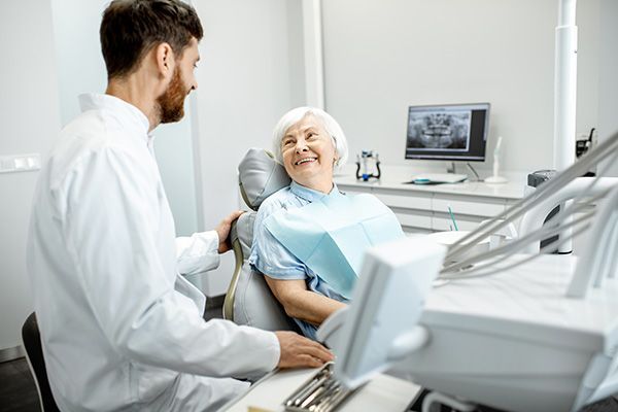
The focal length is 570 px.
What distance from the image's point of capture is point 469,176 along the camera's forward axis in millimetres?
3912

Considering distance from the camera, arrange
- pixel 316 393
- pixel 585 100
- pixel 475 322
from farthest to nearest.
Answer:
pixel 585 100 → pixel 316 393 → pixel 475 322

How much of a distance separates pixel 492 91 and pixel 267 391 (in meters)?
3.14

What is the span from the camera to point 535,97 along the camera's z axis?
356 centimetres

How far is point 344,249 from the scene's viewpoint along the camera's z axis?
180 centimetres

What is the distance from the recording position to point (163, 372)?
1.28 metres

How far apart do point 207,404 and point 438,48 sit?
328cm

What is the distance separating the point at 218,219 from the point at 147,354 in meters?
3.12

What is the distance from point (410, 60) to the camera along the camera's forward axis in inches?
164

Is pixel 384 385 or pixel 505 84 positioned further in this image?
pixel 505 84

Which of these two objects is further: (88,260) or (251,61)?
(251,61)

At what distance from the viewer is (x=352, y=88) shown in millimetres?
4598

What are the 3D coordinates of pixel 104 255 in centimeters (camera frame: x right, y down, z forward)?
(-39, 9, 108)

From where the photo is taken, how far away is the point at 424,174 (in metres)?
4.00

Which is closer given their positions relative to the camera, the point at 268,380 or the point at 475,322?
the point at 475,322

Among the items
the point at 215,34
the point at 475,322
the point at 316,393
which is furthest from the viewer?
the point at 215,34

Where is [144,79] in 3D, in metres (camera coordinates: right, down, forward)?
(-0.39, -0.30, 1.36)

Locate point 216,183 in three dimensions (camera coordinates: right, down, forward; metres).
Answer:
(-0.67, -0.16, 4.15)

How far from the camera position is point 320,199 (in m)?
1.97

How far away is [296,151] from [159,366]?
0.98m

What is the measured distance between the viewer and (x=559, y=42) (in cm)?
150

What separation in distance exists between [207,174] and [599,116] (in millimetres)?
2520

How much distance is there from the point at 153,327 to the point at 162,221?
0.26 m
